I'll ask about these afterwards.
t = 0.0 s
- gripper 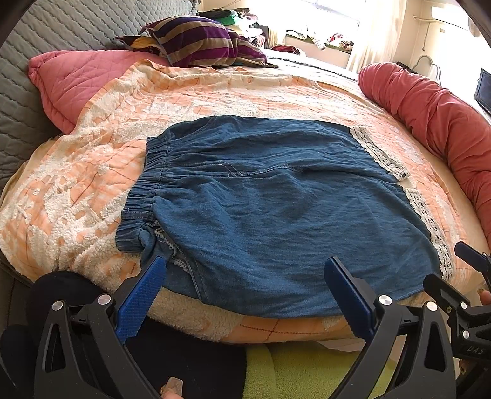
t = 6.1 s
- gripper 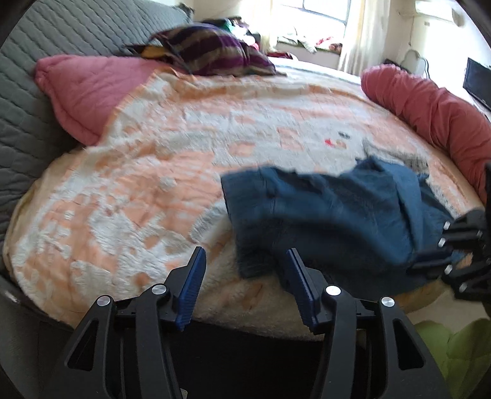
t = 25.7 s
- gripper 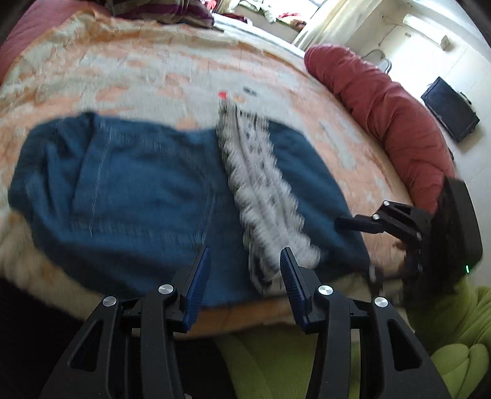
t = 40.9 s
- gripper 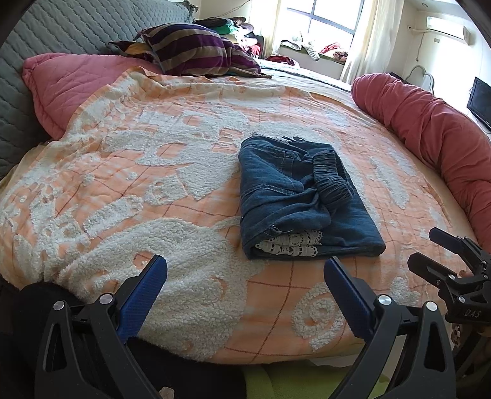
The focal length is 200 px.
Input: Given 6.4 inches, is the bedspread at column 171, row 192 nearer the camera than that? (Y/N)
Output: N
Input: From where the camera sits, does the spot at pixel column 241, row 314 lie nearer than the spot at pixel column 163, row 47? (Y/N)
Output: Y
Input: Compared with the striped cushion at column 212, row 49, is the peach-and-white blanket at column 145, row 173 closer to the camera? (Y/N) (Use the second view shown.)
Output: Y
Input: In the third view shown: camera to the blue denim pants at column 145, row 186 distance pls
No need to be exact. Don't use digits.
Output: five inches
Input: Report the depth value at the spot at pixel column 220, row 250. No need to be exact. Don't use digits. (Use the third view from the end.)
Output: seven inches
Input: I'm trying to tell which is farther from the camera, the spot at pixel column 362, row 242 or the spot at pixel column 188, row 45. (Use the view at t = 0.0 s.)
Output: the spot at pixel column 188, row 45
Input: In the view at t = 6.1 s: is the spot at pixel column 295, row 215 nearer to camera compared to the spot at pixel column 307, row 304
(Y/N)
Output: N
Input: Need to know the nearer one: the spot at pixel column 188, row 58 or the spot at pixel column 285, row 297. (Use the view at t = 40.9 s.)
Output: the spot at pixel column 285, row 297
